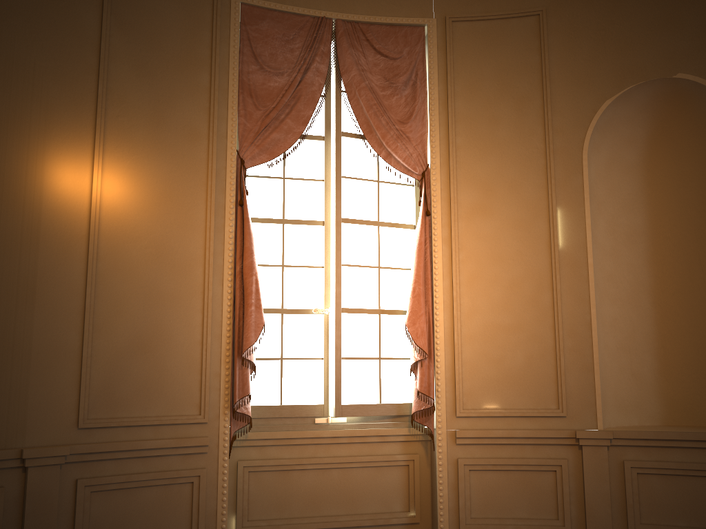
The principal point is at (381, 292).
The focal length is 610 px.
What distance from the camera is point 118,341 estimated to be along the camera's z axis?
3.45m

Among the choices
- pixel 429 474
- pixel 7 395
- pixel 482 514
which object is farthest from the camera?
pixel 429 474

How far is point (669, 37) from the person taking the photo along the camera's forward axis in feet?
13.1

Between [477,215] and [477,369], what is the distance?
1043mm

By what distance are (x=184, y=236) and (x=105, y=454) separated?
4.33 ft

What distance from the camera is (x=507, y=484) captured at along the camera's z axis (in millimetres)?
3898

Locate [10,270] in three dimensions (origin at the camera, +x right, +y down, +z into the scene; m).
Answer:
(-1.91, -0.12, 3.15)

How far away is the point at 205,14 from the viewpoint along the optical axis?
156 inches

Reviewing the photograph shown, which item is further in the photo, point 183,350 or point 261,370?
point 261,370

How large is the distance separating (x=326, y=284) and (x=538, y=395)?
158 centimetres

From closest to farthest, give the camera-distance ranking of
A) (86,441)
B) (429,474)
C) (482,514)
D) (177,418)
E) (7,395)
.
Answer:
(7,395) < (86,441) < (177,418) < (482,514) < (429,474)

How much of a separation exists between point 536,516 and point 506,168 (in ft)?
7.51

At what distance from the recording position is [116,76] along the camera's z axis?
143 inches

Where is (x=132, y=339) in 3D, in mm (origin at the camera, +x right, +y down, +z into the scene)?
(-1420, 266, 3494)

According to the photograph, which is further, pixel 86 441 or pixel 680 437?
pixel 680 437

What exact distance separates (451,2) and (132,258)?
284cm

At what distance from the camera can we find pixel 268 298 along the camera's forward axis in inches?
162

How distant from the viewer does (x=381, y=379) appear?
4149 millimetres

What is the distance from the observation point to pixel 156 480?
345cm

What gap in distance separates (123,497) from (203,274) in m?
1.34

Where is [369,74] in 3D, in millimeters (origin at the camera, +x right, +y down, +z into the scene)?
(-85, -1539, 4298)

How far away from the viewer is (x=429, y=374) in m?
3.96

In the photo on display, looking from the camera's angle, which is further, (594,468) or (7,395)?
(594,468)
